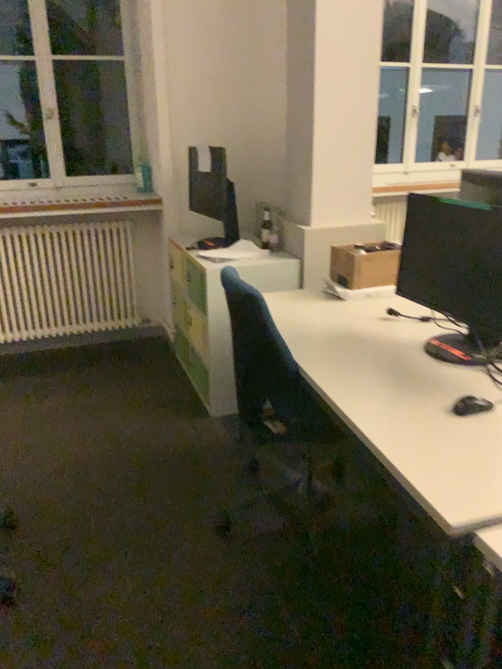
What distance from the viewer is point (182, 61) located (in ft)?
10.6

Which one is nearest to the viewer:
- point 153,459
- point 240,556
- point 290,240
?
point 240,556

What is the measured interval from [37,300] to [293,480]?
2247 mm

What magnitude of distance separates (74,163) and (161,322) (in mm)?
1499

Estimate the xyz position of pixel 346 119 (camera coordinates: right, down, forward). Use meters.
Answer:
(0.46, -1.04, 2.69)

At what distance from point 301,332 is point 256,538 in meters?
0.78

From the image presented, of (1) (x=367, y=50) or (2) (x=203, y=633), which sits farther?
(1) (x=367, y=50)

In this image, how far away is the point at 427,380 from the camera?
166 centimetres

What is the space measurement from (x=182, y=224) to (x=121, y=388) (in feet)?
3.72

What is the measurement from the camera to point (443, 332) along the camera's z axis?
2021mm

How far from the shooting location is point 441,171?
423 cm

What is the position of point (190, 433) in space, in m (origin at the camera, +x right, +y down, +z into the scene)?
(-0.30, 0.49, 2.82)

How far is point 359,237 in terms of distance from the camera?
2.84 meters

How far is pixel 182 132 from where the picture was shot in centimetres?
339

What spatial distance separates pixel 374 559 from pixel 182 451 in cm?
104

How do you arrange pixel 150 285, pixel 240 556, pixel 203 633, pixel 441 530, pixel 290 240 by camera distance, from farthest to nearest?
pixel 150 285, pixel 290 240, pixel 240 556, pixel 203 633, pixel 441 530

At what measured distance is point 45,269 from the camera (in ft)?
11.9

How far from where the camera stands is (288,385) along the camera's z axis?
1815mm

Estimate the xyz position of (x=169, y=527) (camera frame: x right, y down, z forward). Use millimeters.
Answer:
(-311, 737, 2143)

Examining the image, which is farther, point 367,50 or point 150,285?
point 150,285

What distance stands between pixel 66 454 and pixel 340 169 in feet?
6.26

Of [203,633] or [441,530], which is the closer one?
[441,530]

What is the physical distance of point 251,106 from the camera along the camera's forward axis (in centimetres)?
340
